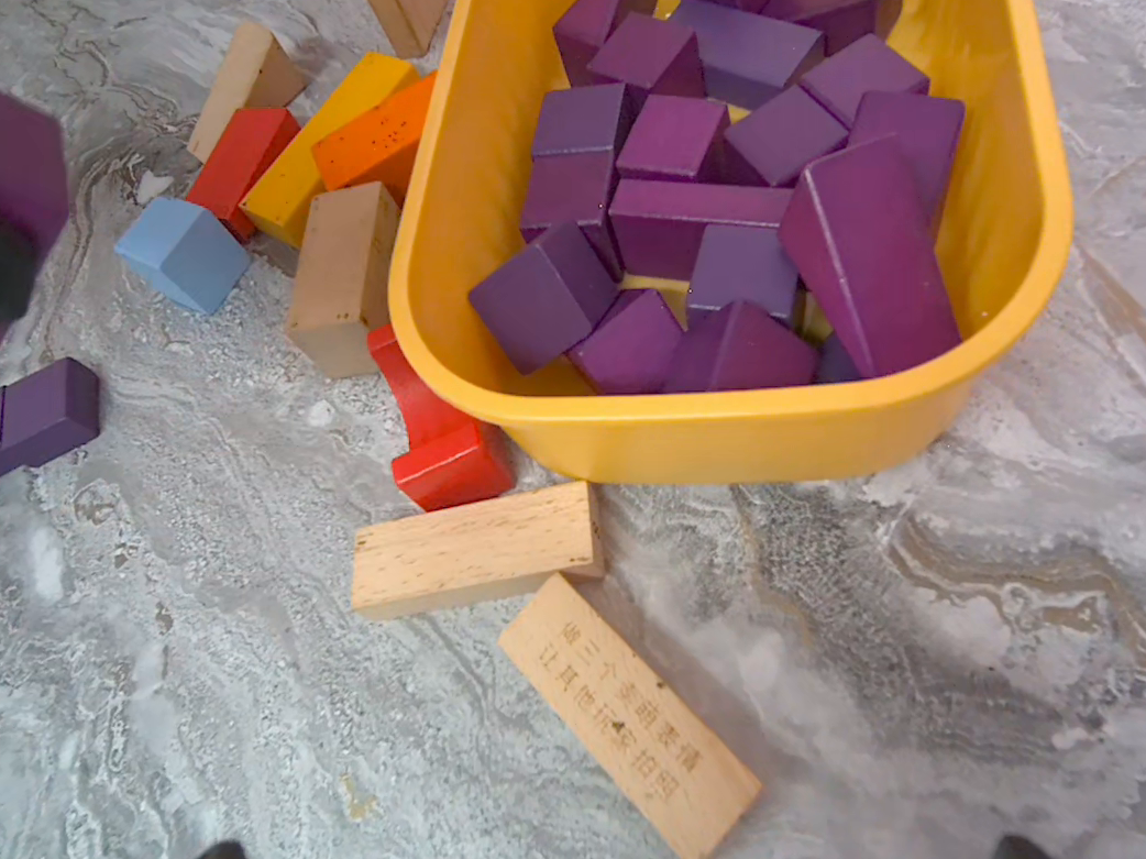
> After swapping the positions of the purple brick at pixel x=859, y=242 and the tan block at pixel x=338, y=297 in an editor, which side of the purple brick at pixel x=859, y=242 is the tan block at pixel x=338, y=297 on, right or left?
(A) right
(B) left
(A) right
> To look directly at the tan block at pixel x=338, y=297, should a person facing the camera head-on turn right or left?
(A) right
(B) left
(A) right
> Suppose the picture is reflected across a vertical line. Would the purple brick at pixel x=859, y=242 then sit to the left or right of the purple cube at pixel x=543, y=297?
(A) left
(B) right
(A) left
